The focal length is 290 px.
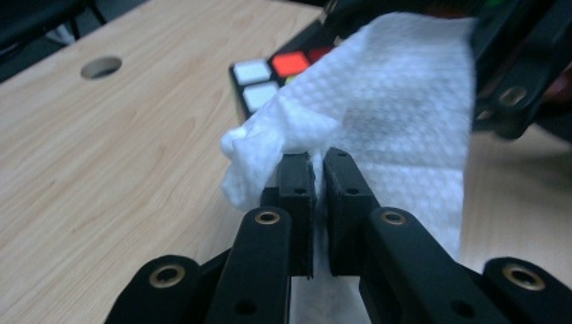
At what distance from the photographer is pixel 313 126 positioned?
96mm

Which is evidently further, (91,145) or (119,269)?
(91,145)

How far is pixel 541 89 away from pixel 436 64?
35 millimetres

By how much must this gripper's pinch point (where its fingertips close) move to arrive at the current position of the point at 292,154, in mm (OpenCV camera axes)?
(-8, -9, -16)

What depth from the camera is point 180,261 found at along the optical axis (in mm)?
61

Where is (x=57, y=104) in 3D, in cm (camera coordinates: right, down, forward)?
(-24.9, -6.2, 31.7)

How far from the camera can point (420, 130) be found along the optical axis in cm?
9.9

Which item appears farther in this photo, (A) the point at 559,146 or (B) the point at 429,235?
(A) the point at 559,146

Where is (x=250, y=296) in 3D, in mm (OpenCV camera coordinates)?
(-6, 23, 49)

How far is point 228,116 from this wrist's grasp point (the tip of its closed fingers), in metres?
0.20

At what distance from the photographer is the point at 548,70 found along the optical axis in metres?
0.08

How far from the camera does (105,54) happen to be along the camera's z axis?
0.38 metres

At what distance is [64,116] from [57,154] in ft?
0.18

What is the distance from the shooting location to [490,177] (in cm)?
23.6

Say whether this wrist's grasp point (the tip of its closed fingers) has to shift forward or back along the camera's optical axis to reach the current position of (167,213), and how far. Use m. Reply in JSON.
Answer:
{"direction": "forward", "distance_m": 0.116}

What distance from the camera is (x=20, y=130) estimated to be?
29.4cm

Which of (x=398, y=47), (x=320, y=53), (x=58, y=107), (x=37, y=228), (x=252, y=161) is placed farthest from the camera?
(x=58, y=107)

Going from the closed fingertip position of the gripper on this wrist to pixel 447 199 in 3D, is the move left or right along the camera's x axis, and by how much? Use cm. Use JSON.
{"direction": "right", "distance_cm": 4.0}

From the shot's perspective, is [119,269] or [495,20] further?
[119,269]

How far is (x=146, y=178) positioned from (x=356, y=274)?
221 millimetres

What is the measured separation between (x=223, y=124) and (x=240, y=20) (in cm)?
21.1

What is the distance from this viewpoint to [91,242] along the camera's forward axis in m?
0.22

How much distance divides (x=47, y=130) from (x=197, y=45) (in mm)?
195

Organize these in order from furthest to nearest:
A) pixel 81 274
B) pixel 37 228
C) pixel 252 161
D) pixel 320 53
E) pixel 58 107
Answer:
pixel 58 107 > pixel 37 228 > pixel 81 274 > pixel 320 53 > pixel 252 161

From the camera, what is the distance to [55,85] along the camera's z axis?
0.34 metres

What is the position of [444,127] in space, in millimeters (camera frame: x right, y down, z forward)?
(53, -11, 96)

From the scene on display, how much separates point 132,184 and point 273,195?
20.5 centimetres
